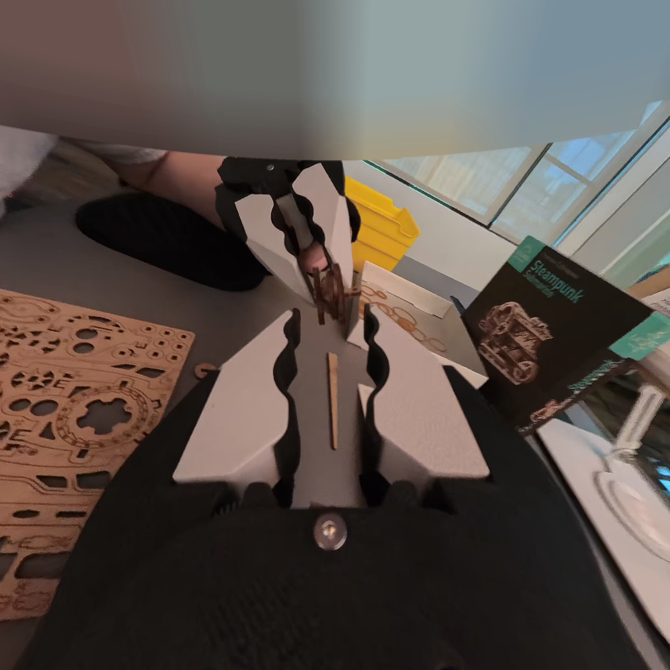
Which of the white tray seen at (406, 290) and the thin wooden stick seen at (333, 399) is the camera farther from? the white tray
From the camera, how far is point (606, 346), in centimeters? 24.1 cm
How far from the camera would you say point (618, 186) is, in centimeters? 250.3 cm
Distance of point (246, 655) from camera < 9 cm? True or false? true
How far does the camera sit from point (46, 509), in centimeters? 12.3 cm
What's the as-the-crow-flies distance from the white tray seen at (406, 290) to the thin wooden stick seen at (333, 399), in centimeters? 29.0 cm
